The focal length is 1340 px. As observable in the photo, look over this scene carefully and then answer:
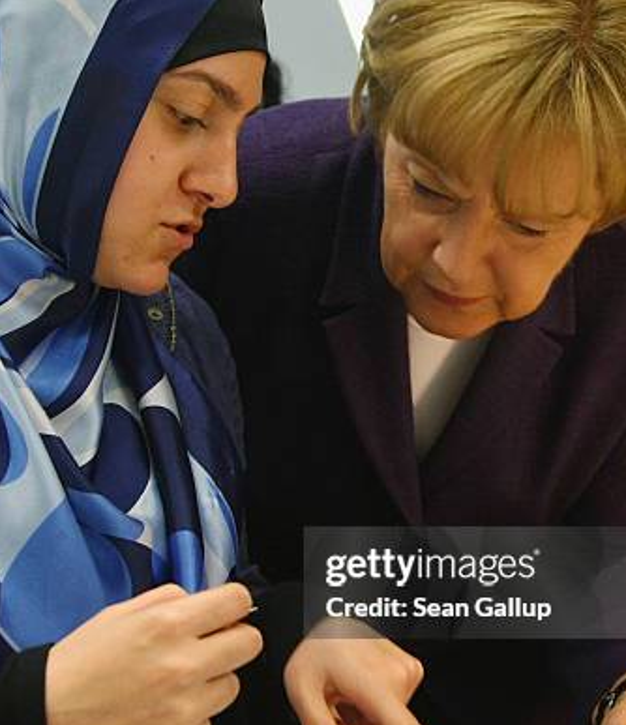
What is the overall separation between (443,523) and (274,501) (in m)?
0.16

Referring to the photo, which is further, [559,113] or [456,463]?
[456,463]

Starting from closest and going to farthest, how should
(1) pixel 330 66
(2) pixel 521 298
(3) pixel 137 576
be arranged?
(3) pixel 137 576, (2) pixel 521 298, (1) pixel 330 66

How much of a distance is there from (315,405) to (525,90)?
375 mm

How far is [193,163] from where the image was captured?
3.06 ft

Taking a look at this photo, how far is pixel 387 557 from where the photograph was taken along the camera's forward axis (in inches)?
47.9

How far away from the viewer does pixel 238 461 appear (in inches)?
44.0

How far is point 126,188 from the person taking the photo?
92cm

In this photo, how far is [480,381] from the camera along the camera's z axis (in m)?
1.22

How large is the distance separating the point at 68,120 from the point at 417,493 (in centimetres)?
49

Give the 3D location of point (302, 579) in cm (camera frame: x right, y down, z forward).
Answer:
(-1, 20, 121)

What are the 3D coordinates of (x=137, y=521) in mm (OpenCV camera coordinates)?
(-126, 115, 961)

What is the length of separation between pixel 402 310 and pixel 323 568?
0.79 ft

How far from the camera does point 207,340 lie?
1.14 meters

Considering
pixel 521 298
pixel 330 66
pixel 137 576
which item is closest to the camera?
pixel 137 576

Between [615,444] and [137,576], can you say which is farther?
[615,444]

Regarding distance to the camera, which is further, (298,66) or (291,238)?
(298,66)

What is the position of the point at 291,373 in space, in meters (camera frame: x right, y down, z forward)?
(-0.02, 0.01, 1.23)

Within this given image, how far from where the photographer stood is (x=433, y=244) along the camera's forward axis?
43.5 inches

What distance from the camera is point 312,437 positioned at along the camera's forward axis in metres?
1.23

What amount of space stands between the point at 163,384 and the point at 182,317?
0.10m

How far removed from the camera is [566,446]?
1.24 metres

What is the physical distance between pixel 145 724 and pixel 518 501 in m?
0.58
